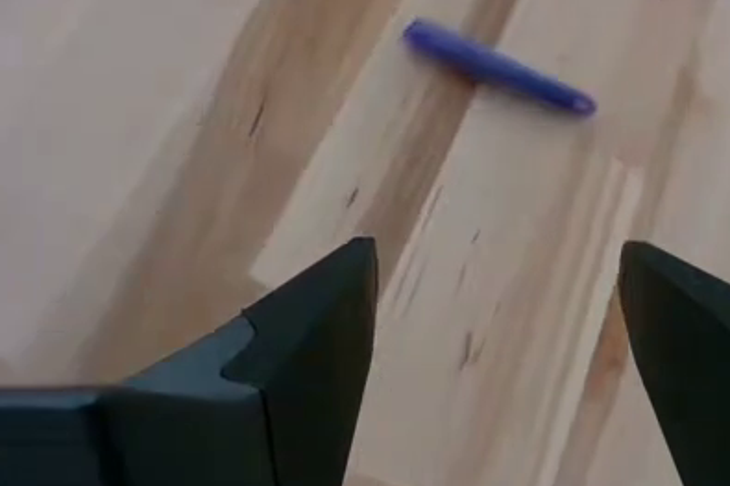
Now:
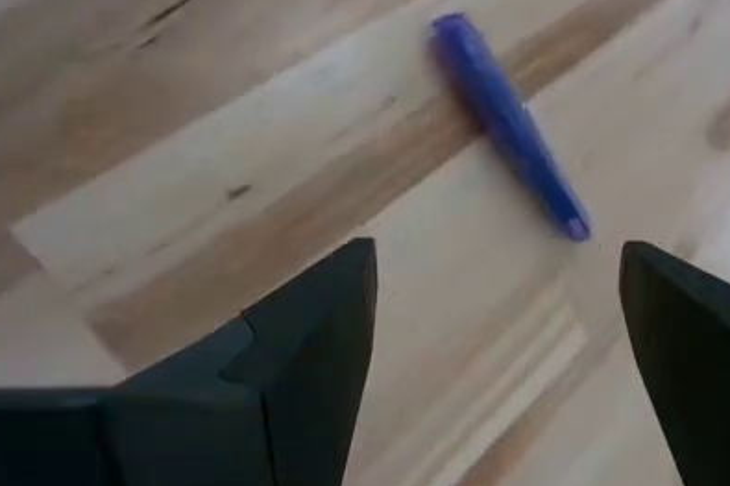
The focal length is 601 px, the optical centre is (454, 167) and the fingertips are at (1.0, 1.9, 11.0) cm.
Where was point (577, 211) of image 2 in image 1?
[575, 94]
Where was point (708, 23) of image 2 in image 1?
out of view
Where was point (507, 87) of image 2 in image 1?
[476, 47]
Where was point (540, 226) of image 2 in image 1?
[554, 118]
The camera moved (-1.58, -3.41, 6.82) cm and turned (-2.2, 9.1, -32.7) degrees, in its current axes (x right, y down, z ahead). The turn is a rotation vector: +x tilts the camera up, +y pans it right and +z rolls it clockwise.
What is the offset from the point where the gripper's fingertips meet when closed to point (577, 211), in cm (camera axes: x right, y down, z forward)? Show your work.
Same point in image 1: (575, 94)
Lens distortion: small
With the camera's turn undone = (575, 94) rotated by (2.2, -9.1, 32.7) degrees = (509, 123)
Parallax in y = 123 - 211 = -88 px
Pixels from centre = 123 - 167 = -44 px
Depth = (focal length * move down - pixels from centre * move ahead) / parallax = (601 * (-3.41) - (-44) * 6.82) / (-88) = (-2049.41 - (-300.08)) / (-88) = -1749.33 / (-88) = 19.9 cm
Right of the camera = (x - centre x) * depth / focal length = (577 - 454) * 19.9 / 601 = 4.1 cm
Down from the camera = (y - centre y) * depth / focal length = (211 - 167) * 19.9 / 601 = 1.5 cm
Offset = (right, down, depth) - fingertips = (4.1, 1.5, 19.9) - (1.0, 1.9, 11.0) = (3.1, -0.4, 8.9) cm
Between the fingers? no
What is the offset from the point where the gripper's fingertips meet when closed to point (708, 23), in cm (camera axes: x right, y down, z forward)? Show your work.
Same point in image 1: out of view, so can't triangulate
Depth: about 24.3 cm
Right of the camera = (x - centre x) * depth / focal length = (708 - 454) * 24.3 / 601 = 10.3 cm
Down from the camera = (y - centre y) * depth / focal length = (23 - 167) * 24.3 / 601 = -5.8 cm
Offset = (right, down, depth) - fingertips = (10.3, -5.8, 24.3) - (1.0, 1.9, 11.0) = (9.3, -7.7, 13.3) cm
Between the fingers? no
